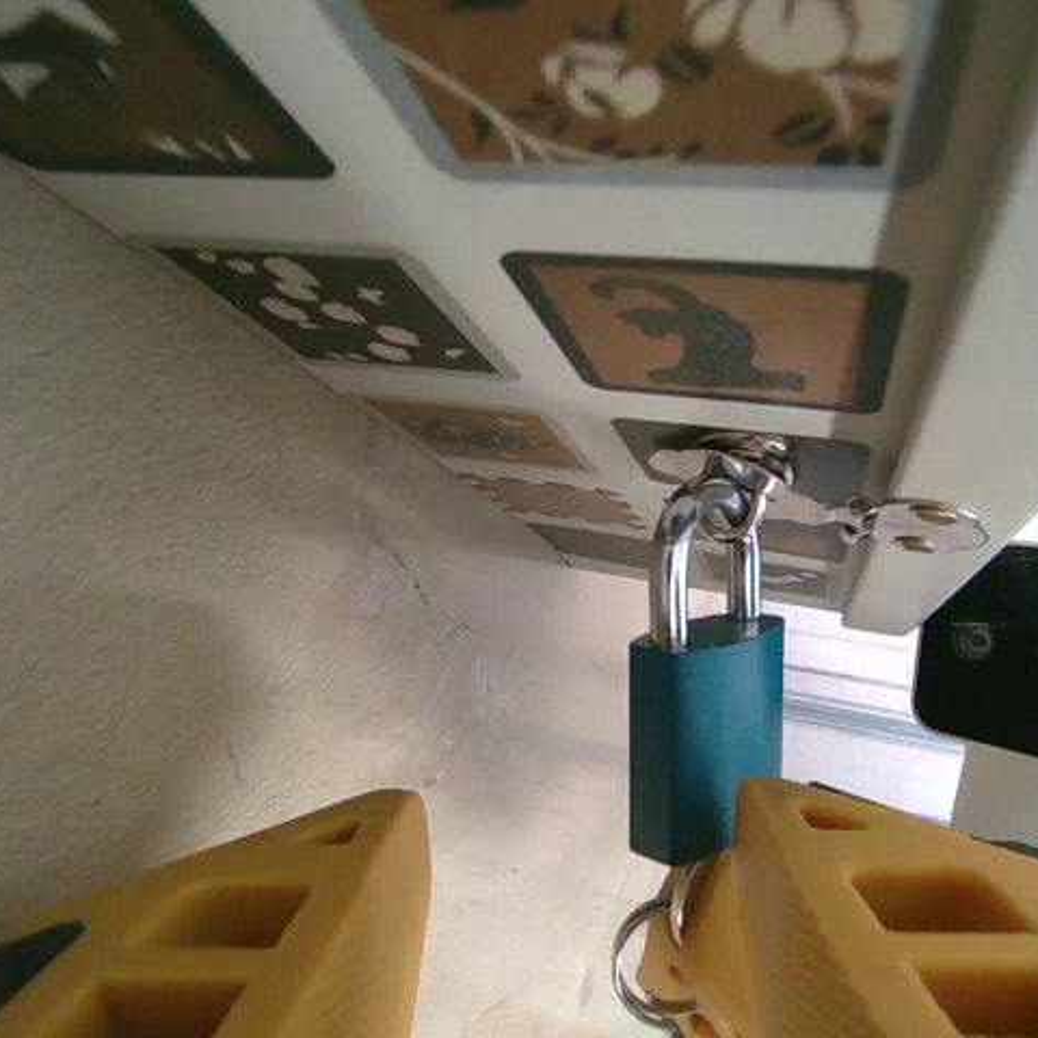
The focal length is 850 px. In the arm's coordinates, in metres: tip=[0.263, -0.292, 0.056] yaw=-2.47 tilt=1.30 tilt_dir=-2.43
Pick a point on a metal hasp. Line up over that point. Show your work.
Metal hasp: pixel (749, 461)
Going straight down, the gripper lands at: (250, 760)
Gap right in the picture ≈ 0.017 m
Gap up in the picture ≈ 0.039 m
Picture right, in the arm's axes = (cos(yaw), sin(yaw)) = (cos(-2.47), sin(-2.47)) = (-0.783, -0.622)
Picture up, in the arm's axes = (-sin(yaw), cos(yaw)) = (0.622, -0.783)
Move = gap right × picture right + gap up × picture up = 0.017 × (-0.783, -0.622) + 0.039 × (0.622, -0.783) = (0.011, -0.041) m
Goal = tip + move = (0.263, -0.292) + (0.011, -0.041) = (0.274, -0.333) m
Length of the move = √(0.011² + (-0.041)²) = 0.042 m
Lined up already (within 0.02 m)? 0.042 ≥ 0.02, so no
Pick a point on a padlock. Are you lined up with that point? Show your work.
Padlock: pixel (706, 734)
Going straight down, the gripper lands at: (250, 760)
Gap right in the picture ≈ 0.009 m
Gap up in the picture ≈ 0.010 m
Picture right, in the arm's axes = (cos(yaw), sin(yaw)) = (cos(-2.47), sin(-2.47)) = (-0.783, -0.622)
Picture up, in the arm's axes = (-sin(yaw), cos(yaw)) = (0.622, -0.783)
Move = gap right × picture right + gap up × picture up = 0.009 × (-0.783, -0.622) + 0.010 × (0.622, -0.783) = (-0.001, -0.013) m
Goal = tip + move = (0.263, -0.292) + (-0.001, -0.013) = (0.262, -0.305) m
Length of the move = √((-0.001)² + (-0.013)²) = 0.013 m
Lined up (within 0.02 m)? 0.013 < 0.02, so yes
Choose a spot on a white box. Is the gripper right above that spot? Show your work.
White box: pixel (1008, 282)
Going straight down, the gripper lands at: (250, 760)
Gap right in the picture ≈ -0.013 m (as if seen from straight overhead; perspective puts the point's pixel right of the landing spot)
Gap up in the picture ≈ 0.062 m
Picture right, in the arm's axes = (cos(yaw), sin(yaw)) = (cos(-2.47), sin(-2.47)) = (-0.783, -0.622)
Picture up, in the arm's axes = (-sin(yaw), cos(yaw)) = (0.622, -0.783)
Move = gap right × picture right + gap up × picture up = -0.013 × (-0.783, -0.622) + 0.062 × (0.622, -0.783) = (0.049, -0.040) m
Goal = tip + move = (0.263, -0.292) + (0.049, -0.040) = (0.312, -0.332) m
Length of the move = √(0.049² + (-0.040)²) = 0.063 m
Lined up (within 0.02 m)? 0.063 ≥ 0.02, so no
